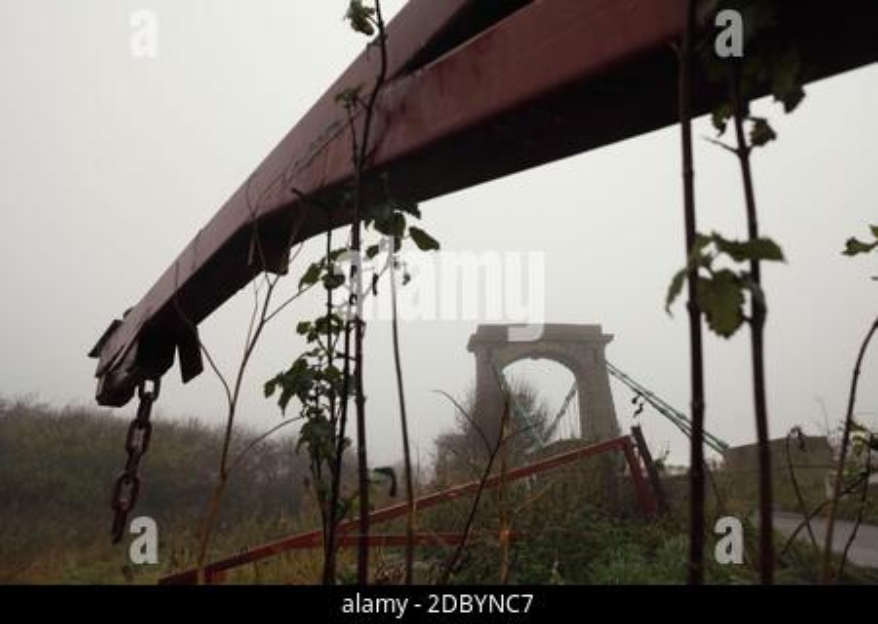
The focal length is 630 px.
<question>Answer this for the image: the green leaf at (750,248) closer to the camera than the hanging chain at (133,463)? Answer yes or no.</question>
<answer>yes</answer>
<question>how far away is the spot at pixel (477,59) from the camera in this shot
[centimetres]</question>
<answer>It's about 100.0 centimeters away.</answer>
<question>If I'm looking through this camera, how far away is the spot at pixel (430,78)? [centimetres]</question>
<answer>Roughly 107.5 centimeters from the viewpoint.</answer>
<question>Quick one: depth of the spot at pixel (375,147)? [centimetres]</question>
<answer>The camera is 116.1 centimeters from the spot at pixel (375,147).</answer>
